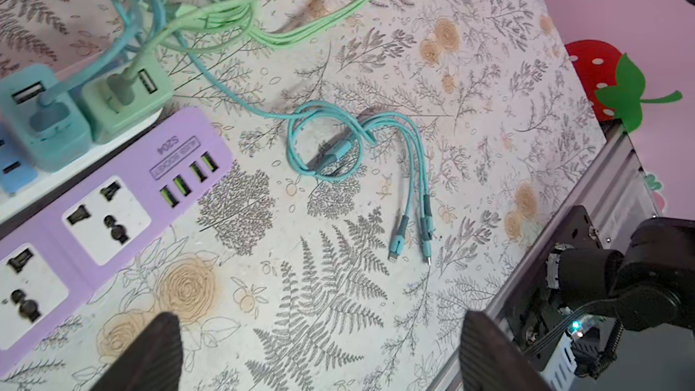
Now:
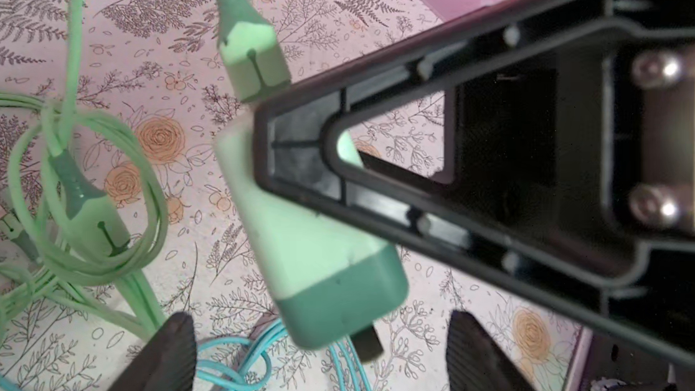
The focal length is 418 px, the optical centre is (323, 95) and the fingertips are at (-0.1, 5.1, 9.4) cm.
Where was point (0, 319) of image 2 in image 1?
[212, 29]
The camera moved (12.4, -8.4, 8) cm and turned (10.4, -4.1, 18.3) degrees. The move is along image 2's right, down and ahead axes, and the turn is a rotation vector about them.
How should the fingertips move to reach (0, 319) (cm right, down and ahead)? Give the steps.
Same point in image 1: (212, 29)
Lens distortion: small
Without the rotation = (212, 29) rotated by (-10.4, 4.1, -18.3) degrees = (241, 137)
Parallax in x = 241 - 0 = 241 px
Pixels from centre = 241 - 323 = -82 px
Depth = (focal length * move right - pixels from centre * move ahead) / parallax = (418 * 12.4 - (-82) * 8) / 241 = (5183.2 - (-656)) / 241 = 5839.2 / 241 = 24.2 cm
Right of the camera ~ -18.7 cm
Down from the camera ~ 12.1 cm
From the fingertips = (right, down, depth) - fingertips = (-18.7, 12.1, 24.2) - (-0.1, 5.1, 9.4) = (-18.6, 7.0, 14.8) cm
Is that point where the fingertips would close? no
